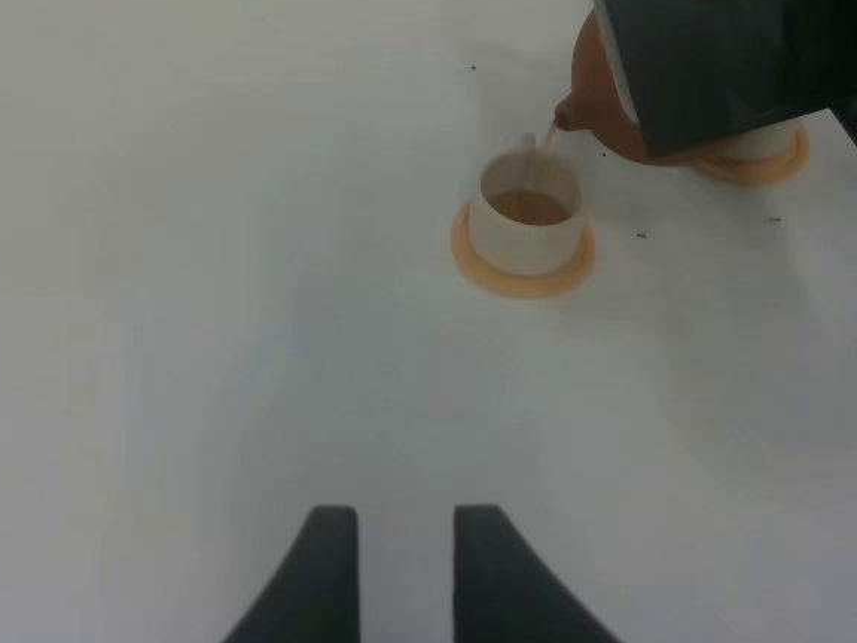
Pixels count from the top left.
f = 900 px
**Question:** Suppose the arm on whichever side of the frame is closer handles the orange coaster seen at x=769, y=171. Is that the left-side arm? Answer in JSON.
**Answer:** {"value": "no"}

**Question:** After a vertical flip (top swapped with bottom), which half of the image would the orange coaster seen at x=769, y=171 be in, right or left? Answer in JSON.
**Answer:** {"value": "right"}

